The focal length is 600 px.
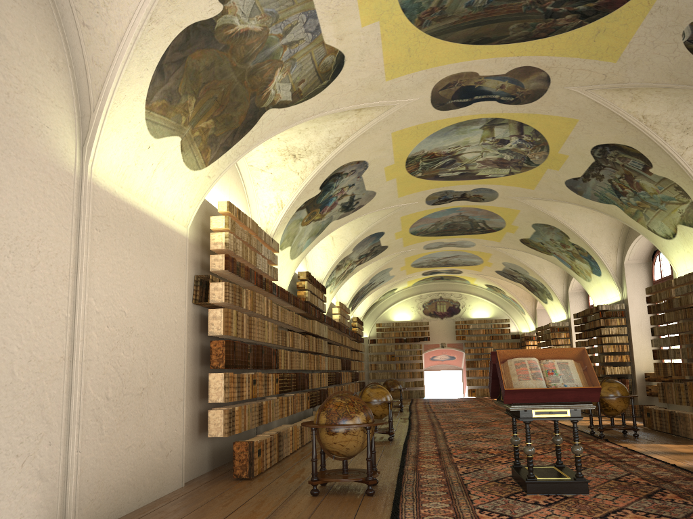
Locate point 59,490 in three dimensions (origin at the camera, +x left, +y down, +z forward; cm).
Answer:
(304, 233, 636)

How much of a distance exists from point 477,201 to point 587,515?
591 inches

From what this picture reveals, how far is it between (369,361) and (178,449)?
29508 millimetres

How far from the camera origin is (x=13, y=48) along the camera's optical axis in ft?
19.5

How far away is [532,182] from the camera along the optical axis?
18.1 m

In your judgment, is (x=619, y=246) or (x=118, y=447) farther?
(x=619, y=246)

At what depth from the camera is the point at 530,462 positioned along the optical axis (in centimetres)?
814

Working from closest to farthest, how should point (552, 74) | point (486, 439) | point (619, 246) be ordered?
point (552, 74) → point (486, 439) → point (619, 246)

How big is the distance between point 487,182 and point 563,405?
38.6 feet

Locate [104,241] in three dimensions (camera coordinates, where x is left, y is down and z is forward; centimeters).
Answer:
(298, -37, 738)

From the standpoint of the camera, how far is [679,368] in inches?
583

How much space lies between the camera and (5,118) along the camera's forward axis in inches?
228

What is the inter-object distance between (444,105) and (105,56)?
26.4ft

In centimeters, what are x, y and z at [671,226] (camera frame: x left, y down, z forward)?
(-849, -119, 1570)

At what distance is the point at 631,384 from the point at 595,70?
12.8m

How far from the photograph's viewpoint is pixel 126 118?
7.47 metres

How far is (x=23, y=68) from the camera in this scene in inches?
240

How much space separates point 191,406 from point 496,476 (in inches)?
202

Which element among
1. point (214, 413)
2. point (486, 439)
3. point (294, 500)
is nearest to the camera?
point (294, 500)

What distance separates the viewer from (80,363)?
6737mm

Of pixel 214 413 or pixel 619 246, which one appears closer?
pixel 214 413

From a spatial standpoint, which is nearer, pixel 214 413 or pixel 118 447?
pixel 118 447

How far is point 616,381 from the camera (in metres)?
14.8
